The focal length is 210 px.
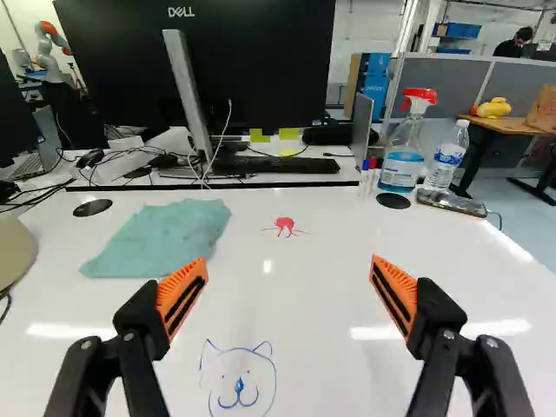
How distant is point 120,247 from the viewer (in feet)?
1.383

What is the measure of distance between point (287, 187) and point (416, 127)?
39.3 cm

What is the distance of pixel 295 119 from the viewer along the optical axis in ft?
2.330

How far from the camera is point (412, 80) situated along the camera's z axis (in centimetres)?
180.3

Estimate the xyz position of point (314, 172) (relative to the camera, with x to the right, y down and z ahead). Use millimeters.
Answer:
(98, -156, 725)

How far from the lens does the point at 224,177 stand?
2.291 feet

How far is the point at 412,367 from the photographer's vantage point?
0.824 feet

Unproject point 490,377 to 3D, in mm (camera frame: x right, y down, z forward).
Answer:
(89, 70, 86)

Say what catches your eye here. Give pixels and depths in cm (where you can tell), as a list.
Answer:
- spray bottle (402, 143): 56.4 cm
- tabletop (321, 321): 30.3 cm
- water bottle (446, 156)
- red drawing (285, 223): 49.8 cm
- green towel (162, 240): 42.0 cm

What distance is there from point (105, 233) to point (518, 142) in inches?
138.59

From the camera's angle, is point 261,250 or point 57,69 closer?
point 261,250

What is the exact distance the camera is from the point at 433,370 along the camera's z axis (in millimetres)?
89

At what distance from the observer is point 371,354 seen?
267 mm

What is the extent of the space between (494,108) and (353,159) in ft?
7.224

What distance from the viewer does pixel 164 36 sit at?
0.484 m

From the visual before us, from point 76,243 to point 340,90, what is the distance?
22.020ft

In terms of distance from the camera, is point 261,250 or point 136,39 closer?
point 261,250

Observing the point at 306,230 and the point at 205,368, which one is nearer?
the point at 205,368
